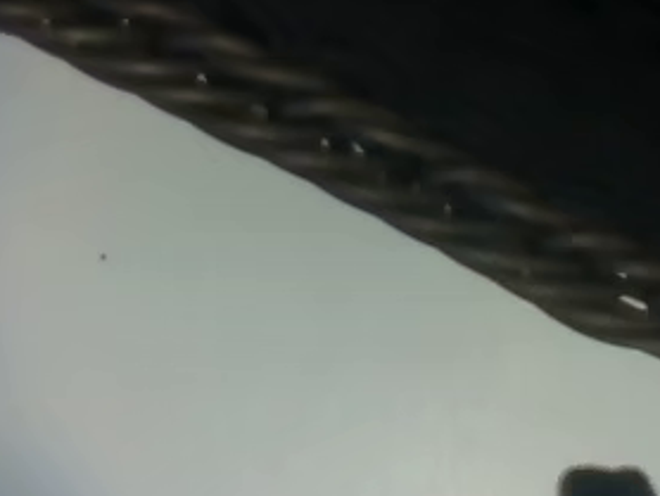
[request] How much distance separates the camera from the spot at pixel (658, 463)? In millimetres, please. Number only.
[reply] 298
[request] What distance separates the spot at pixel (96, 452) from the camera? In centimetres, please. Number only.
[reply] 33.5
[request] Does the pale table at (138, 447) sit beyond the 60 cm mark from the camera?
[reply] No.
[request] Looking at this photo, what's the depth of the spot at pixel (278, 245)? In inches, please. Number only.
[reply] 12.6
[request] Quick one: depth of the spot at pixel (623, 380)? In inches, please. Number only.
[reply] 11.8
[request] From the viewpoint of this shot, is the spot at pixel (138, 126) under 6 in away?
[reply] No.
